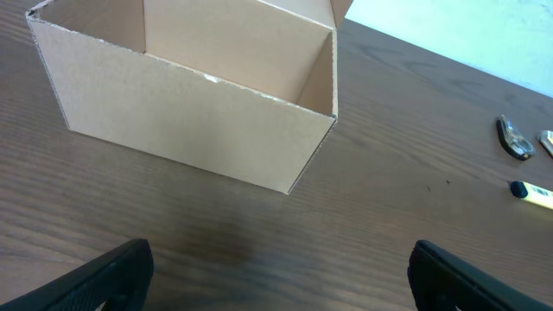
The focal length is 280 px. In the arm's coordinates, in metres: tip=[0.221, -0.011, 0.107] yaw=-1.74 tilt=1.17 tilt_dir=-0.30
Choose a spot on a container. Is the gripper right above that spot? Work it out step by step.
Container: pixel (190, 112)
Going straight down, the gripper lands: below the image
Gap right in the image ≈ -0.047 m
Gap up in the image ≈ 0.112 m
Image right, in the arm's axes = (cos(yaw), sin(yaw)) = (cos(-1.74), sin(-1.74)) = (-0.168, -0.986)
Image up, in the arm's axes = (-sin(yaw), cos(yaw)) = (0.986, -0.168)
Move = gap right × image right + gap up × image up = -0.047 × (-0.168, -0.986) + 0.112 × (0.986, -0.168) = (0.118, 0.028) m
New position = tip + move = (0.221, -0.011) + (0.118, 0.028) = (0.339, 0.017) m
Length of the move = √(0.118² + 0.028²) = 0.121 m
Lined up (within 0.02 m)? 0.121 ≥ 0.02, so no
